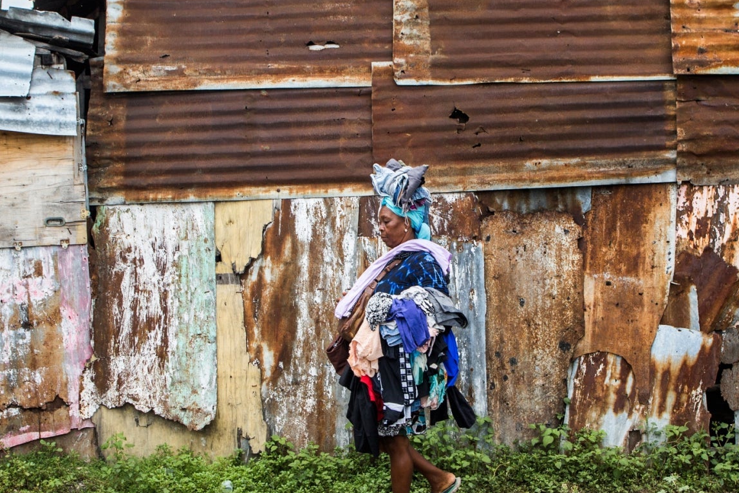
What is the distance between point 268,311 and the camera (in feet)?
19.6

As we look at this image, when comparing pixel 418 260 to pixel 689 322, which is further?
pixel 689 322

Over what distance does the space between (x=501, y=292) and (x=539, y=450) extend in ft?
3.29

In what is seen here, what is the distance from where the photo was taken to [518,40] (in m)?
5.84

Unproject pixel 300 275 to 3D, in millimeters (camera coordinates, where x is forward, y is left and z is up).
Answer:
(5945, 426, -182)

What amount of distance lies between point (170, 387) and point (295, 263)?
1.09 m

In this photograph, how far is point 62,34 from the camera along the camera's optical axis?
5.87 m

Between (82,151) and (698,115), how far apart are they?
3.82m

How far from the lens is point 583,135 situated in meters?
5.81

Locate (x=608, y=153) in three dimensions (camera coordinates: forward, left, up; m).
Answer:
(5.81, -1.48, 0.57)

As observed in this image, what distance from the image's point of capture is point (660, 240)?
5859 mm

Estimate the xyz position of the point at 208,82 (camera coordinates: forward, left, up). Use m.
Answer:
(5.89, 0.98, 1.01)

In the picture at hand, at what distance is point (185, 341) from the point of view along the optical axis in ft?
19.6

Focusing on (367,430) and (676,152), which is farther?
(676,152)

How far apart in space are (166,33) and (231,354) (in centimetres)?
203

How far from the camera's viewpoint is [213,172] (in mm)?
5934

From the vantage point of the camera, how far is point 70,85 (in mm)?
5907

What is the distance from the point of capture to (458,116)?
584cm

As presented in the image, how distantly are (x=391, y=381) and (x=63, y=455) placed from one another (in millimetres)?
2393

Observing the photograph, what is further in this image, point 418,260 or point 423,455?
point 423,455

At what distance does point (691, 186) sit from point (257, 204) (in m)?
2.71
